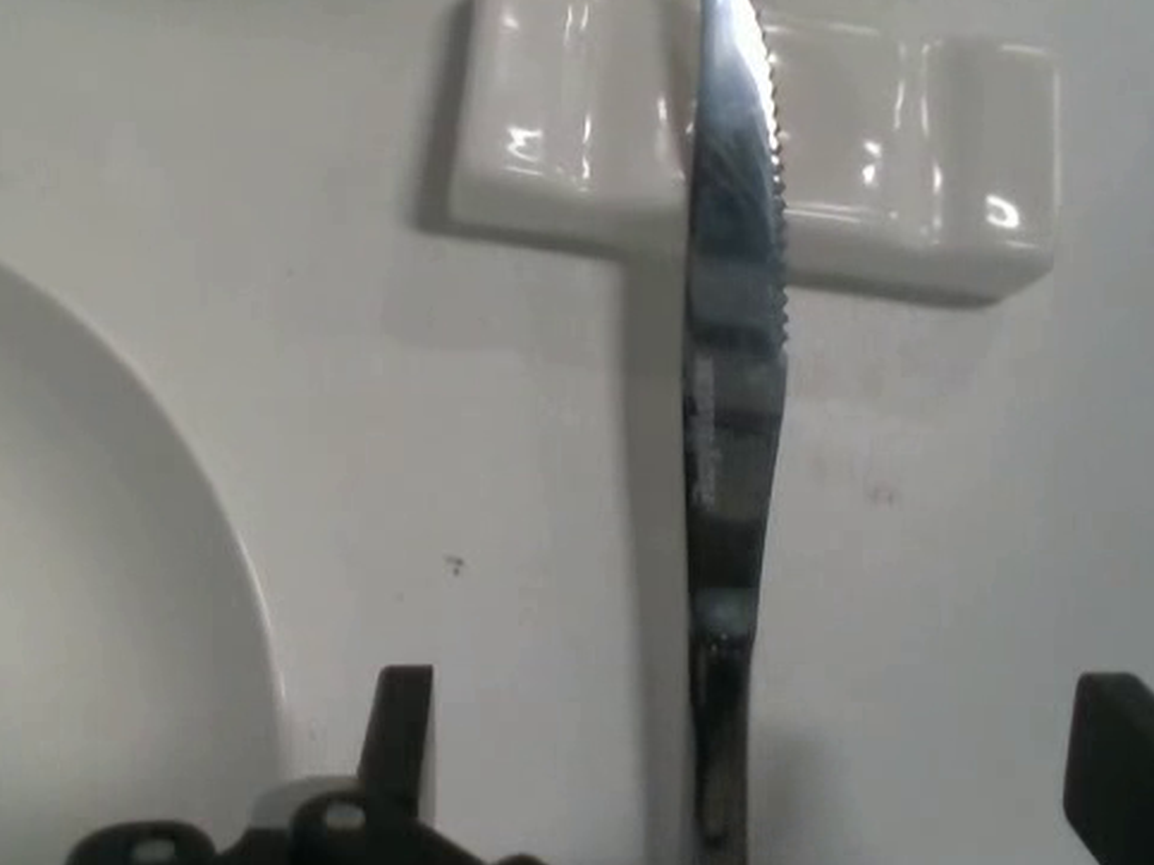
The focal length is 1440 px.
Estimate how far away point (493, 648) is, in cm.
24.0
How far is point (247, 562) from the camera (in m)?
0.218
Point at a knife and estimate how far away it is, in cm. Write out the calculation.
Pixel: (732, 304)
Edge pixels: (684, 431), (777, 431)
Span in the image = 777 - 684 = 93 px
Real span ≈ 1.5 cm
Depth = focal length × real span / span in the image = 1440 × 1.5 / 93 = 23.2 cm
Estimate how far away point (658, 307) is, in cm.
25.0
